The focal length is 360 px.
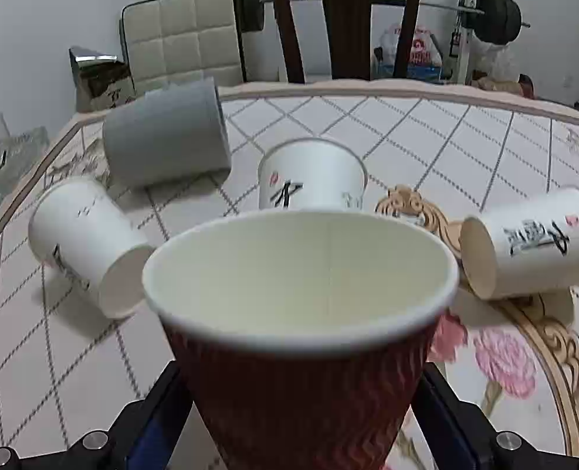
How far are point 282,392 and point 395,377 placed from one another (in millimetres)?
25

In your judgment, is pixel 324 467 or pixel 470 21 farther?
pixel 470 21

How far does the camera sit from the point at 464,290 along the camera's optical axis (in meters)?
0.219

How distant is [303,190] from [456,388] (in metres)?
0.141

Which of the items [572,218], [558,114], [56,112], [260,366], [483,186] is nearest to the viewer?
[260,366]

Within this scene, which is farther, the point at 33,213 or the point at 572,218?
the point at 33,213

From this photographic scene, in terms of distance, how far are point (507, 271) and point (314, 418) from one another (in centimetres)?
16.2

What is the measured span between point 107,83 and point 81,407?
870mm

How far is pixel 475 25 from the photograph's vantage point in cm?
153.1

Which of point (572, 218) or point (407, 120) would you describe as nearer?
point (572, 218)

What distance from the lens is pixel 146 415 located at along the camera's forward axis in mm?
79

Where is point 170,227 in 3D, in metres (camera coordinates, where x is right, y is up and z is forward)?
(-0.096, 0.007, 0.282)

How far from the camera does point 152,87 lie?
1140 mm

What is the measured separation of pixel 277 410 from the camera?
2.74 inches

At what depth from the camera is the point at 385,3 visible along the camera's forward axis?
1486mm

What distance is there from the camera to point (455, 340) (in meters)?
0.194

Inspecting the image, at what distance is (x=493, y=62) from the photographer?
1.612 m

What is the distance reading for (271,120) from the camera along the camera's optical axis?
15.60 inches

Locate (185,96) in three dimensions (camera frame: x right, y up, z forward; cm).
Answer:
(-8.6, 11.5, 27.6)

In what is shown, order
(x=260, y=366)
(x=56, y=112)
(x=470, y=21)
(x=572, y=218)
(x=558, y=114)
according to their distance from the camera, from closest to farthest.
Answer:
(x=260, y=366) → (x=572, y=218) → (x=558, y=114) → (x=56, y=112) → (x=470, y=21)

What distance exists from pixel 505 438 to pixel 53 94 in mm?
1041

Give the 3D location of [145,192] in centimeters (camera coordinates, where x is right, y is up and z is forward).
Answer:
(-13.5, 4.2, 32.0)

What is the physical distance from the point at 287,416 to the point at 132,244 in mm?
165
